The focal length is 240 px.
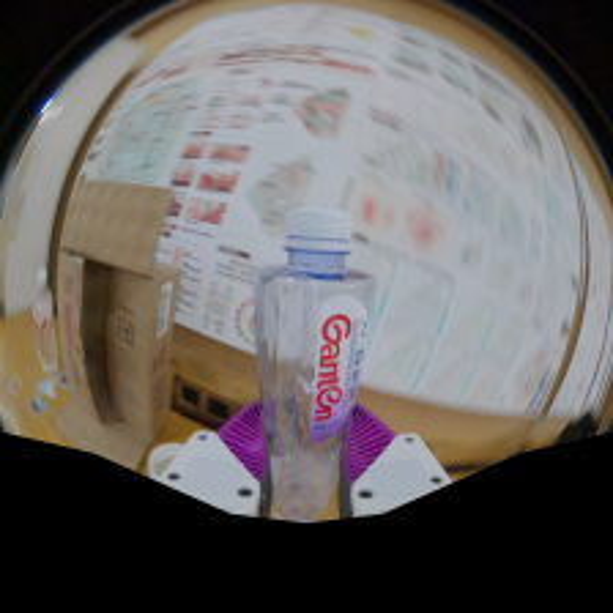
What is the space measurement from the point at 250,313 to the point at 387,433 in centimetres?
32.9

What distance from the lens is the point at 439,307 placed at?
379 millimetres

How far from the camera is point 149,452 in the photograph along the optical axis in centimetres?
27.6

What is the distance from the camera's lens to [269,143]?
0.353 metres

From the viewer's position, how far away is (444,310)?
14.91 inches

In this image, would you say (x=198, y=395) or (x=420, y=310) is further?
(x=198, y=395)

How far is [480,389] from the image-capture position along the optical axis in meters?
0.398

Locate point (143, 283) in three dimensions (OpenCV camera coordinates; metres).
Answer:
(-0.202, -0.028, 0.245)

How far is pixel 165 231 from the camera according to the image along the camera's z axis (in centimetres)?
39.1

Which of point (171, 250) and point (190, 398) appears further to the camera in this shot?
point (190, 398)

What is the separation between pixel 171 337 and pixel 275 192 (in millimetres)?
297

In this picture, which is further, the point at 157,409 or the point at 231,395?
the point at 231,395

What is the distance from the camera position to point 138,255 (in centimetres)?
22.7

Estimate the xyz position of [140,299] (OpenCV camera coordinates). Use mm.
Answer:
(-210, -8, 250)

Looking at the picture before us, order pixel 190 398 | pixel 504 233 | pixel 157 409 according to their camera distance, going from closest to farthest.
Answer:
pixel 157 409
pixel 504 233
pixel 190 398

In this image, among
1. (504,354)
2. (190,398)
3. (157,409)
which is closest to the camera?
(157,409)

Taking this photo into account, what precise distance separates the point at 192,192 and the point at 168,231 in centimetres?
8.8

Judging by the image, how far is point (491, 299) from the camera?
1.204 ft

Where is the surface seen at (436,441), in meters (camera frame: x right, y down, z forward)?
(0.314, 0.330, 0.444)

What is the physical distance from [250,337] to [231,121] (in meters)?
0.426

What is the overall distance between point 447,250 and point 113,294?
54.4cm

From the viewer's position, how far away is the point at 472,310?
1.227 ft

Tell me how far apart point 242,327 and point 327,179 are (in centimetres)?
28.9
